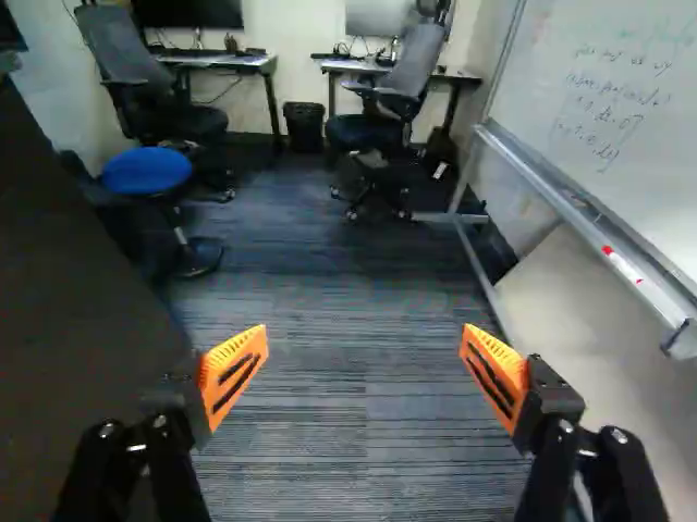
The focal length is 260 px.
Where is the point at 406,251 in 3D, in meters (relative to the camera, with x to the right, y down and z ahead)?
(0.309, -0.126, 1.637)

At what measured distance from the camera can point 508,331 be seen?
1203mm

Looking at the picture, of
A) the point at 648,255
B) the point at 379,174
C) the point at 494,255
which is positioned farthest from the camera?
the point at 379,174

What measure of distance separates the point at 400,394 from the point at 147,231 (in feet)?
5.771

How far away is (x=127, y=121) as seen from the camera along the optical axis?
1.443 meters

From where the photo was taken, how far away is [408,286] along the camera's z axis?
143.1cm

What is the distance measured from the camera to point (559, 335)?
3.320ft

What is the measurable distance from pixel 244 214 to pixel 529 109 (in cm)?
169.2

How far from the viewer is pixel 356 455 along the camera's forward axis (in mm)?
883

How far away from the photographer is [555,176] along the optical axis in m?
0.890

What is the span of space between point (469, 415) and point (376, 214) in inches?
53.64

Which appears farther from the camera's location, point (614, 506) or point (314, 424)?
point (314, 424)

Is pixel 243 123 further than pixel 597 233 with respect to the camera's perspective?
Yes

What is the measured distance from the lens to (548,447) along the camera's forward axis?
3.73 inches

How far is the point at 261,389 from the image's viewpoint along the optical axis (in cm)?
101.0

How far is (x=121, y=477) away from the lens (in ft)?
0.316

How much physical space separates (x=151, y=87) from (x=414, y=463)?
242.1 centimetres

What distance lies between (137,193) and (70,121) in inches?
58.27

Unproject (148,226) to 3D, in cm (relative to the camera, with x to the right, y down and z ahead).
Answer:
(-133.4, -28.9, 165.2)

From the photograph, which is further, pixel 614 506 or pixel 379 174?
pixel 379 174

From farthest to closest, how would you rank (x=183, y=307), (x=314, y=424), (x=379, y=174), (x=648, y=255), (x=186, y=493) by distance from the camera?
(x=379, y=174)
(x=183, y=307)
(x=314, y=424)
(x=648, y=255)
(x=186, y=493)

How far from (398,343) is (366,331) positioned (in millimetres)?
154

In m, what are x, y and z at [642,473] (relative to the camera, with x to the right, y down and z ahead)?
(0.098, 0.069, 0.084)
